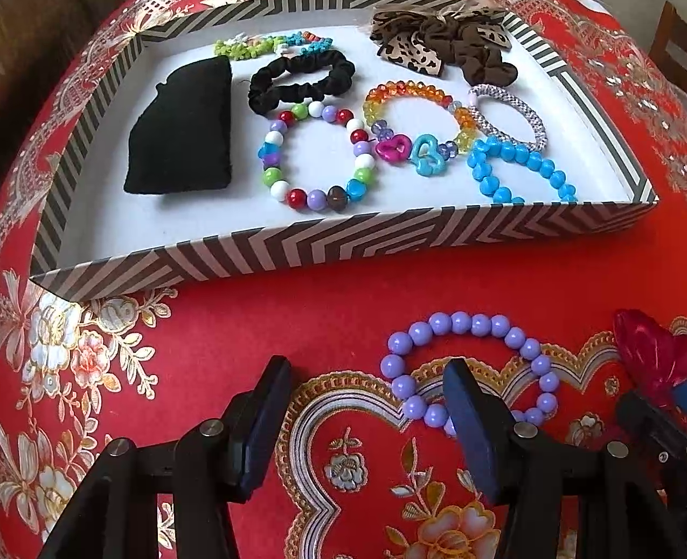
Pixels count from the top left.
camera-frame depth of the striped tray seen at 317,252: 12.6 cm
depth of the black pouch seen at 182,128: 13.2 cm
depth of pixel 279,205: 15.1 cm
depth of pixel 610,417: 11.5 cm
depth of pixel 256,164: 16.0 cm
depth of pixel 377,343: 13.0 cm
